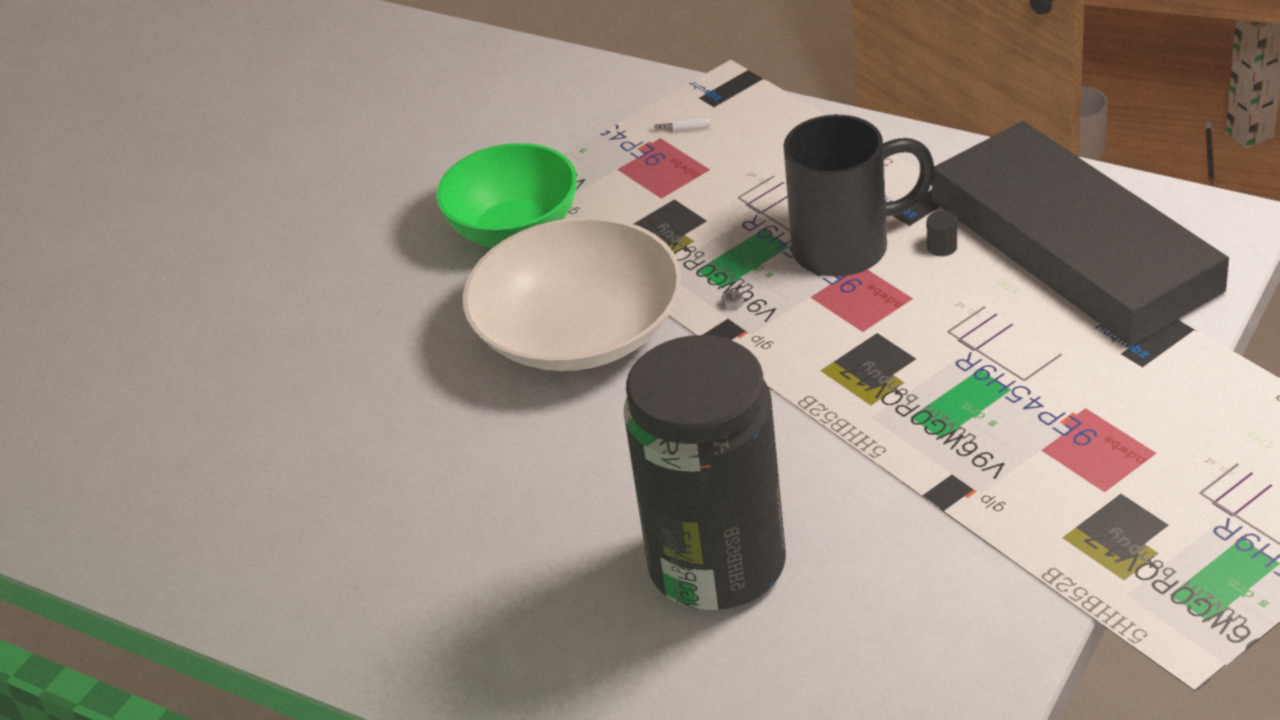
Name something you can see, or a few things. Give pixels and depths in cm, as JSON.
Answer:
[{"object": "bowl", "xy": [506, 191], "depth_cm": 155.0}]

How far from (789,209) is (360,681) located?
0.440 metres

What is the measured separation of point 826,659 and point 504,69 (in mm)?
652

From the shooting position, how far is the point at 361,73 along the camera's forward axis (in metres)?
1.702

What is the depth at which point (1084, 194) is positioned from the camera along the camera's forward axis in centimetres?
144.1

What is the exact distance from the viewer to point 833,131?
144.9 cm

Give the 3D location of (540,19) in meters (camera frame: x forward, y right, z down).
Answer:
(3.244, -0.150, -0.512)

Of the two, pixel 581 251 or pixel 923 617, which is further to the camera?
pixel 581 251

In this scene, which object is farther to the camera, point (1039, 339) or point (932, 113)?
point (932, 113)

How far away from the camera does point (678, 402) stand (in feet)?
3.807

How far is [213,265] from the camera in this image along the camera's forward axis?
1.539 m

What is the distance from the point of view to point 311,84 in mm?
1698

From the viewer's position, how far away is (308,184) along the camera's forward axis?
1.599 metres

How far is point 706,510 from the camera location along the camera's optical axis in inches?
46.59

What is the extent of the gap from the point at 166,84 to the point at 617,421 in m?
0.566

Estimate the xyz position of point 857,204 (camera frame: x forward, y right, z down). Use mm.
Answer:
(1415, 143, -102)

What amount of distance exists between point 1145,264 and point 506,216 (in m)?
0.448
